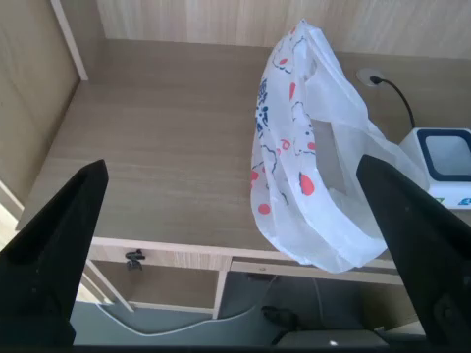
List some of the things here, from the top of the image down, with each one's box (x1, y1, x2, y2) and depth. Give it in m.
- white plastic bag: [251, 20, 423, 273]; 0.543 m
- small black object: [126, 249, 145, 271]; 0.498 m
- small black object: [261, 306, 302, 346]; 1.019 m

